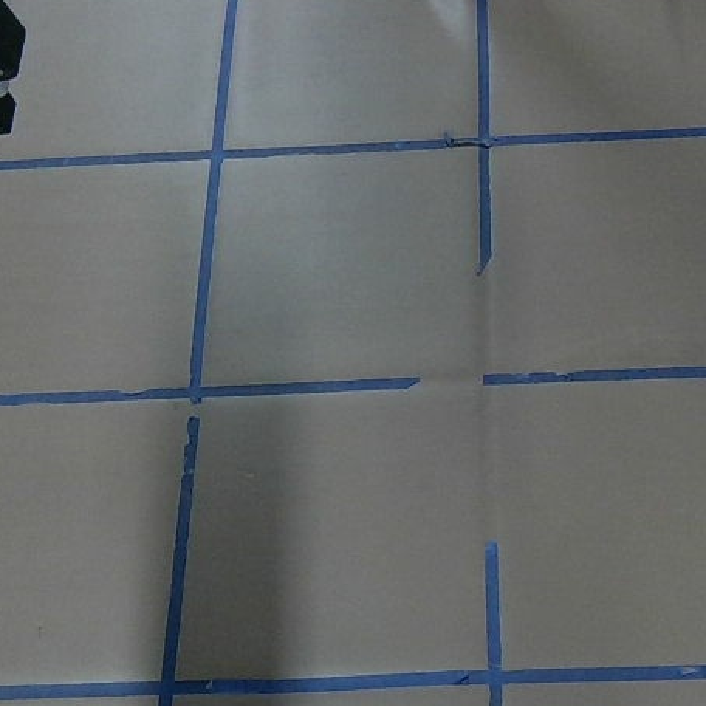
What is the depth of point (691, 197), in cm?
94.5
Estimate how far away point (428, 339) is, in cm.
90.5
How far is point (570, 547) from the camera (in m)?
0.827
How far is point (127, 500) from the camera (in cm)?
86.2
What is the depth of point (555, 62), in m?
1.017
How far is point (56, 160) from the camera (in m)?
0.998
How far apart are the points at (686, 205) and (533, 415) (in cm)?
24.0
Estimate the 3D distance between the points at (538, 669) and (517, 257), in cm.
35.1
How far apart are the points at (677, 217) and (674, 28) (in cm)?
21.4
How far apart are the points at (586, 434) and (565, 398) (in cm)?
3.4
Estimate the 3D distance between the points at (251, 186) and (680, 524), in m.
0.483
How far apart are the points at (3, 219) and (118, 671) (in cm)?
43.8
